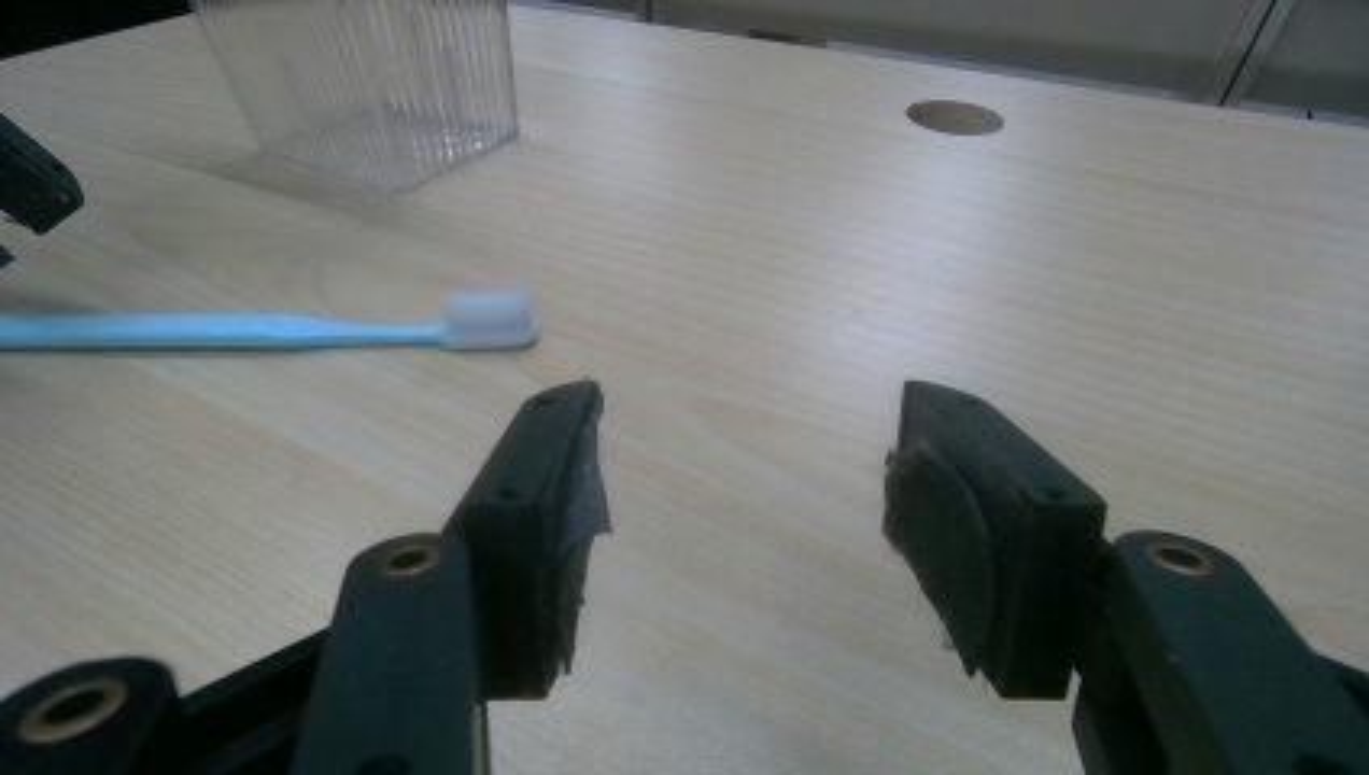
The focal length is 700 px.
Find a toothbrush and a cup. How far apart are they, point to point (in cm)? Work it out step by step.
Toothbrush: at (485, 324), depth ≈ 22.1 cm
Cup: at (369, 79), depth ≈ 26.1 cm
Difference in the image plane ≈ 11.1 cm
Depth difference = 26.1 - 22.1 = 4.0 cm
Straight-line distance = √(difference in the image plane² + depth difference²) = √(11.1² + 4.0²) = 11.8 cm
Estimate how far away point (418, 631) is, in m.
0.059
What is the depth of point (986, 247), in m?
0.270
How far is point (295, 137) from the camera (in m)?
0.305
